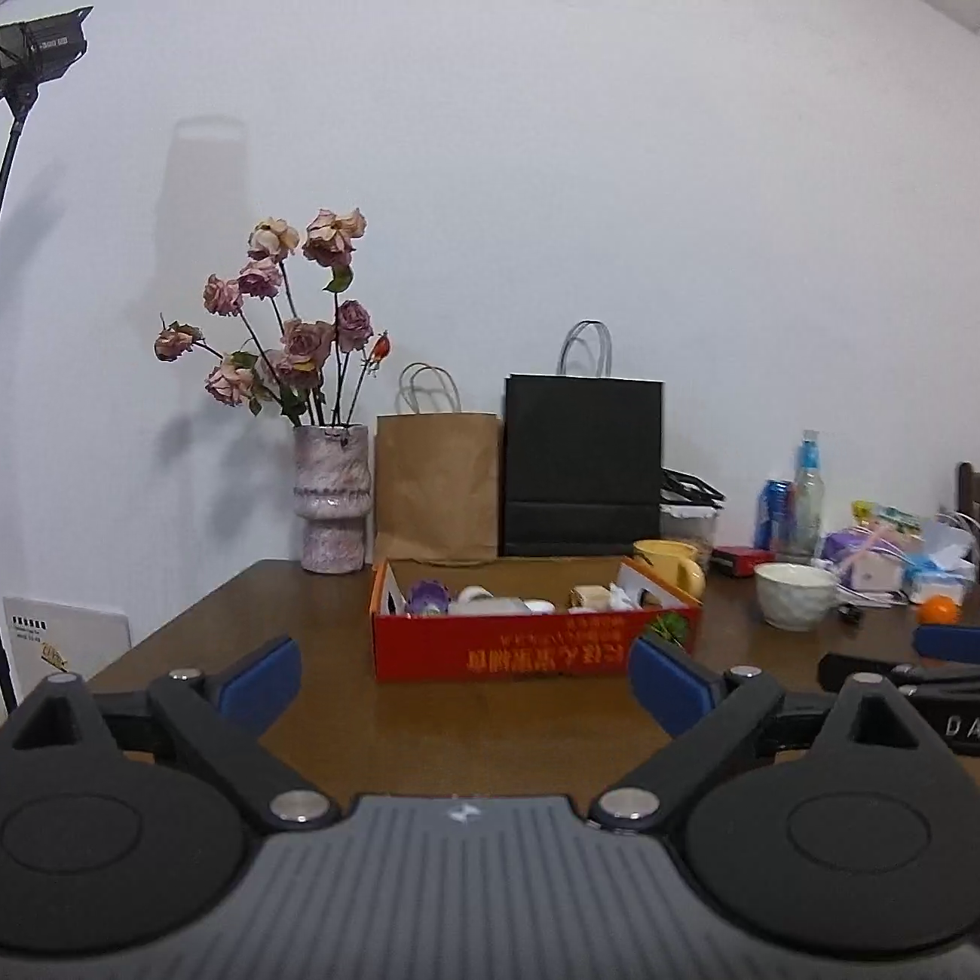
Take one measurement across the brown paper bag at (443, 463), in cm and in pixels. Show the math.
Physical size: about 21.1 cm
Edge pixels: (374, 462), (498, 464)
Size in the image = sqrt((498 - 374)^2 + (464 - 462)^2) = 124 px
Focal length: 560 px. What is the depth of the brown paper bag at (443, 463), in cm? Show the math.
Depth = focal length * physical size / size in the image = 560 * 21.1 / 124 = 95.3 cm
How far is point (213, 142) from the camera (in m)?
0.903
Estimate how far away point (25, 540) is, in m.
1.017
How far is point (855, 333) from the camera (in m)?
0.932
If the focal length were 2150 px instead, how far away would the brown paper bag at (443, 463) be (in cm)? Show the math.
Depth = focal length * physical size / size in the image = 2150 * 21.1 / 124 = 365.8 cm
